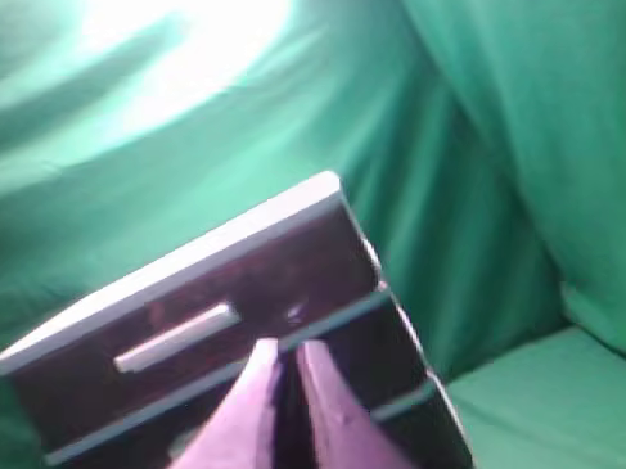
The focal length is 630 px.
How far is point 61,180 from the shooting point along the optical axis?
2.193 feet

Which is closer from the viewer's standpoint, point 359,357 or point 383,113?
point 359,357

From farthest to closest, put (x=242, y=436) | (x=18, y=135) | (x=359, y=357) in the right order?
(x=18, y=135)
(x=359, y=357)
(x=242, y=436)

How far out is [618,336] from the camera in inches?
24.59

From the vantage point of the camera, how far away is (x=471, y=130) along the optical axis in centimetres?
74.9

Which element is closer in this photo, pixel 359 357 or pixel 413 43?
pixel 359 357

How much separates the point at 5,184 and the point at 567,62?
55.5cm

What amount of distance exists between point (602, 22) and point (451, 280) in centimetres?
39.6

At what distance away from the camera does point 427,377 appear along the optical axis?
1.815ft

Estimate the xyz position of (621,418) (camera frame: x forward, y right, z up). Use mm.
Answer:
(546, 255, -151)

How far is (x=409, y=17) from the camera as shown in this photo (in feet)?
2.43

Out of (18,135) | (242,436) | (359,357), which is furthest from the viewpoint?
(18,135)

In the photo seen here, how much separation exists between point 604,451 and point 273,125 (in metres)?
0.44

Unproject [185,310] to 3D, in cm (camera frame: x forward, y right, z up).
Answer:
(55.1, -11.1, -6.6)

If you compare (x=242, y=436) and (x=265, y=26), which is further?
(x=265, y=26)

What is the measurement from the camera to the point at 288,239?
1.781 ft

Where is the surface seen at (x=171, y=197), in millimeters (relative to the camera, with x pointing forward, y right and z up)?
(697, -158, 42)

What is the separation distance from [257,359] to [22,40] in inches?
25.98

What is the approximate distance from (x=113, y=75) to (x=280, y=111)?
18.6 centimetres

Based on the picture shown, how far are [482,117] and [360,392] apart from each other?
328mm

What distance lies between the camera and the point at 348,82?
721 millimetres

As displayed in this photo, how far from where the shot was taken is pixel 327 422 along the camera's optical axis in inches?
3.45

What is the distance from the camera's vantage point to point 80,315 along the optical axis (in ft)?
1.92
